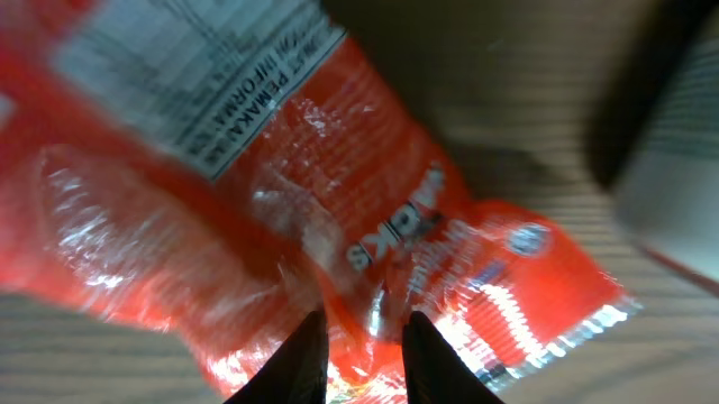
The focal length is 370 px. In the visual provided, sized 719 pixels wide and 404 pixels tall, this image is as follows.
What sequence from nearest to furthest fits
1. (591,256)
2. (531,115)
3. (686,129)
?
(686,129) → (531,115) → (591,256)

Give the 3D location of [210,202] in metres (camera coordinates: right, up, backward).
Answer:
(-0.040, 0.000, -0.096)

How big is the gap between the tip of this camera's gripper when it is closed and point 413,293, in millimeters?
19

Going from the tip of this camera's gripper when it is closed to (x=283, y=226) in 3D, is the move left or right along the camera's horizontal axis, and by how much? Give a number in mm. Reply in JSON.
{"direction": "left", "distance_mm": 21}

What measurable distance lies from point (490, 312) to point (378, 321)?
0.108 ft

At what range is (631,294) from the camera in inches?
5.12

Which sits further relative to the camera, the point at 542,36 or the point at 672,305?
the point at 672,305

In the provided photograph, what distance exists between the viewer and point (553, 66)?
3.78 inches

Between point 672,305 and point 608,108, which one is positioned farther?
point 672,305

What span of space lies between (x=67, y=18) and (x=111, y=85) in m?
0.015

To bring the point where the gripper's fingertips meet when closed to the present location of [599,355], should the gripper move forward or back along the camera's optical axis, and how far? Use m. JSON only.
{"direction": "forward", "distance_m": 0.046}

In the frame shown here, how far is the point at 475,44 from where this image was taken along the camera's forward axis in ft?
0.303

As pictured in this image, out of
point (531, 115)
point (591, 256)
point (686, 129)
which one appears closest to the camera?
point (686, 129)

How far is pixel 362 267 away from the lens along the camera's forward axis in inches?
3.94

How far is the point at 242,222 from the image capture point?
0.324ft

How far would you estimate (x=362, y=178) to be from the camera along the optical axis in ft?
0.314

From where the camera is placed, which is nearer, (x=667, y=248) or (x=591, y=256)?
(x=667, y=248)

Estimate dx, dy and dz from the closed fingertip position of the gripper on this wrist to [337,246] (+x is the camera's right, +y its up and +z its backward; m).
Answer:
(-0.006, 0.022, -0.004)

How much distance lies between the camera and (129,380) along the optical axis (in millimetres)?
126

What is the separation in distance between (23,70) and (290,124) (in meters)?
0.059

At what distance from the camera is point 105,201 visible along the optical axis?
0.091 metres

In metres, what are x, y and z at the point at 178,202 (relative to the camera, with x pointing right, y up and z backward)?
(-0.048, 0.000, -0.094)

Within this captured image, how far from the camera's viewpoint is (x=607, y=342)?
139mm

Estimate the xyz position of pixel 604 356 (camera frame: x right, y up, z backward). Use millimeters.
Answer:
(95, -60, -141)

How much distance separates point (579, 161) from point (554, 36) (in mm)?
37

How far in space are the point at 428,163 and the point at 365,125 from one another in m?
0.020

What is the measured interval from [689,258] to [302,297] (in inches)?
3.55
